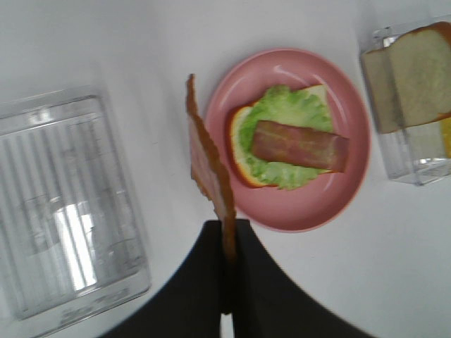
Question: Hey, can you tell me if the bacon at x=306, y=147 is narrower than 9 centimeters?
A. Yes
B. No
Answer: A.

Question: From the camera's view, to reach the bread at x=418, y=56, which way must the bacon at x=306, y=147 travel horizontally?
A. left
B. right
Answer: B.

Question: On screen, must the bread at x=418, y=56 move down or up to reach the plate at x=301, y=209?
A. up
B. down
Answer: B.

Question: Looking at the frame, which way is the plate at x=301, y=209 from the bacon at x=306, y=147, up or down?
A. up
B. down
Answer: B.

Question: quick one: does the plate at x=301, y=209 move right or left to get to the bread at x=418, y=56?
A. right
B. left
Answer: A.

